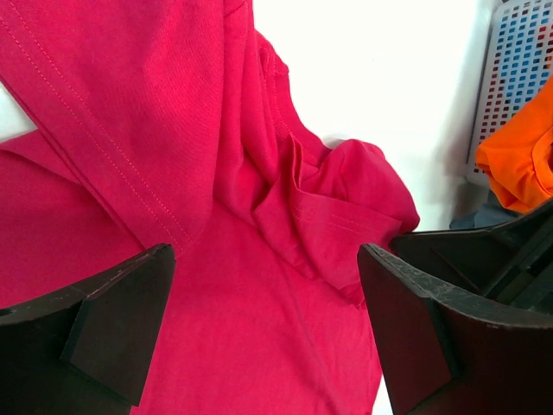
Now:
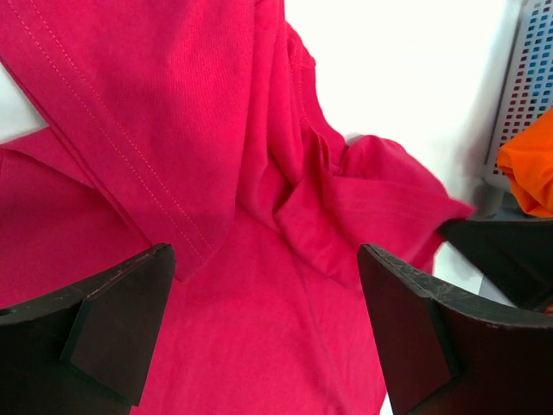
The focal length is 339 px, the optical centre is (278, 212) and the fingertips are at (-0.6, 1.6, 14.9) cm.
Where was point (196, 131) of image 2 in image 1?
[173, 132]
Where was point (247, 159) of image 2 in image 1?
[222, 157]
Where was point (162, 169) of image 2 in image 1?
[142, 166]
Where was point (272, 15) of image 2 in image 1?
[241, 25]
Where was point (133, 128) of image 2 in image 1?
[115, 129]
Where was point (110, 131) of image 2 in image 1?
[93, 132]
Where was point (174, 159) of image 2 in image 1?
[153, 157]
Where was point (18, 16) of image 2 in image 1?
[9, 32]
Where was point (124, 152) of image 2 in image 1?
[107, 151]
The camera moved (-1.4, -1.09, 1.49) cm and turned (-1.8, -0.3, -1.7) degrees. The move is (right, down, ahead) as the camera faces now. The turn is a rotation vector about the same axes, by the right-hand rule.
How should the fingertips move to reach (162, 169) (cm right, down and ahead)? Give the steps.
Same point in image 1: (142, 166)
Lens distortion: small
With the camera's turn undone = (142, 166) rotated by (1.8, 0.3, 1.7) degrees = (145, 151)
Disparity in y = 151 - 169 = -18 px
Pixels from centre = 151 - 212 = -61 px
Depth = (focal length * move down - pixels from centre * move ahead) / disparity = (339 * (-1.09) - (-61) * 1.49) / (-18) = (-369.51 - (-90.89)) / (-18) = -278.62 / (-18) = 15.5 cm
Right of the camera = (x - centre x) * depth / focal length = (162 - 278) * 15.5 / 339 = -5.3 cm
Down from the camera = (y - centre y) * depth / focal length = (169 - 212) * 15.5 / 339 = -2.0 cm
Offset = (right, down, depth) - fingertips = (-5.3, -2.0, 15.5) - (-0.6, 1.6, 14.9) = (-4.7, -3.6, 0.6) cm
If I closed now, would that point be between the fingertips? no
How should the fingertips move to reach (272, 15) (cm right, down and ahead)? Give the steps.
Same point in image 1: (241, 25)
Lens distortion: small
With the camera's turn undone = (241, 25) rotated by (1.8, 0.3, 1.7) degrees = (248, 10)
Disparity in x = 248 - 272 = -24 px
Pixels from centre = 248 - 278 = -30 px
Depth = (focal length * move right - pixels from centre * move ahead) / disparity = (339 * (-1.4) - (-30) * 1.49) / (-24) = (-474.6 - (-44.7)) / (-24) = -429.9 / (-24) = 17.9 cm
Right of the camera = (x - centre x) * depth / focal length = (272 - 278) * 17.9 / 339 = -0.3 cm
Down from the camera = (y - centre y) * depth / focal length = (15 - 212) * 17.9 / 339 = -10.4 cm
Offset = (right, down, depth) - fingertips = (-0.3, -10.4, 17.9) - (-0.6, 1.6, 14.9) = (0.3, -12.0, 3.0) cm
If I closed now, would that point be between the fingertips? no
